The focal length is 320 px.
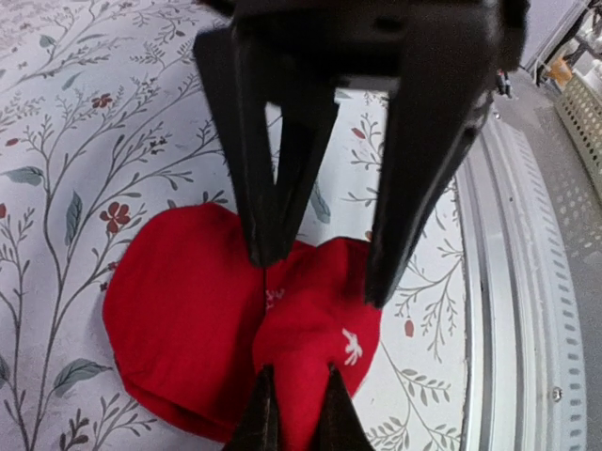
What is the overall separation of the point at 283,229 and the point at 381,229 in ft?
0.158

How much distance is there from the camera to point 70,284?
0.109 metres

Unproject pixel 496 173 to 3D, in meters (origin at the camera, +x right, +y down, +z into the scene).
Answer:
(0.167, -0.040, 0.233)

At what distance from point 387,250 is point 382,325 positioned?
73mm

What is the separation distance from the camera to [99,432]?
8.4 centimetres

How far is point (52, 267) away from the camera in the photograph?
0.109 meters

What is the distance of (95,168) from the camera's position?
0.139 metres

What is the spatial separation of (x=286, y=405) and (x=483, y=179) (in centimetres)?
22.7

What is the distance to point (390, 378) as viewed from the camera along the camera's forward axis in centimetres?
12.5

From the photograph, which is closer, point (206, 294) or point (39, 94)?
point (206, 294)

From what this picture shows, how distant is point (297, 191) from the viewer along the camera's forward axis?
0.122 m

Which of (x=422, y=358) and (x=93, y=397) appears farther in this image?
(x=422, y=358)

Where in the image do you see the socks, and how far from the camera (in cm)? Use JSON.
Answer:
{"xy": [180, 309], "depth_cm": 10.7}

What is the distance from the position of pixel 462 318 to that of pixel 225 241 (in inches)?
5.03

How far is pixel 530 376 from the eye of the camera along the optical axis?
5.55 inches

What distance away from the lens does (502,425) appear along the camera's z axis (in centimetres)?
12.2

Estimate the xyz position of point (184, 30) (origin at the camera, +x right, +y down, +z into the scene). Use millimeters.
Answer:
(-95, -160, 226)

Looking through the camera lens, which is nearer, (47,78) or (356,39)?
(356,39)
